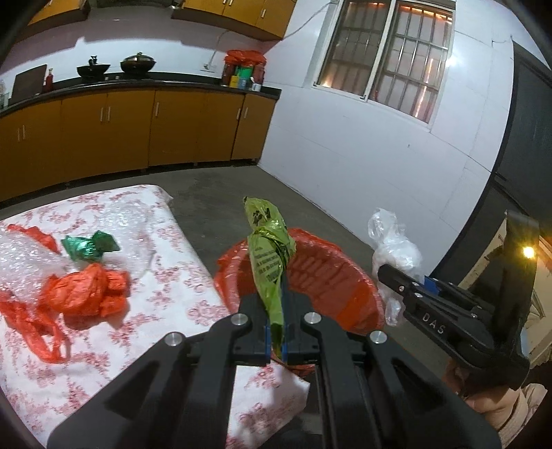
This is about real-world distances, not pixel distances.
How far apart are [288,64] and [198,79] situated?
2.980 feet

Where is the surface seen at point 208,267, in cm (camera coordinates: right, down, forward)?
(-30.9, 19.4, 94.6)

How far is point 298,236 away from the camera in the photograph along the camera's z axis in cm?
43.7

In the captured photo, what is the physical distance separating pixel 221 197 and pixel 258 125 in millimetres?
893

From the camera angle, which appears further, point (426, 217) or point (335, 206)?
point (335, 206)

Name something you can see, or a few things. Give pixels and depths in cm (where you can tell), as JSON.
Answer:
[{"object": "knotted green paw-print bag", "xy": [271, 249]}, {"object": "red-lined trash bin", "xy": [331, 276], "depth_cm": 44.6}, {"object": "clear bag", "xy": [393, 245]}, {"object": "floral-cloth table", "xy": [173, 311], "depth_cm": 23.2}, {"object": "green wrapper", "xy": [90, 244]}, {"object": "orange bag", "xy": [83, 294]}]

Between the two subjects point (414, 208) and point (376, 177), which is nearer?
point (414, 208)

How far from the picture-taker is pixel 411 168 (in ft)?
3.716

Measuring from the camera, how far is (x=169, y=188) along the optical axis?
1.403 meters

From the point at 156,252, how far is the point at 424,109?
1.766m

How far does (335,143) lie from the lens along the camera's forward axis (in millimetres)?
1523

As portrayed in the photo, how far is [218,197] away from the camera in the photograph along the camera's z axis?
148.6cm

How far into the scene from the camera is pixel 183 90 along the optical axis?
1255 millimetres

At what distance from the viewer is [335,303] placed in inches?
16.92

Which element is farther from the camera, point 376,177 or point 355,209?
point 355,209

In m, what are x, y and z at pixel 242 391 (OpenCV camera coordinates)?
(-0.035, 0.177, 0.174)

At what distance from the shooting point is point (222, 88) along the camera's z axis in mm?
1443

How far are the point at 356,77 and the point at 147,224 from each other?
1.931 meters
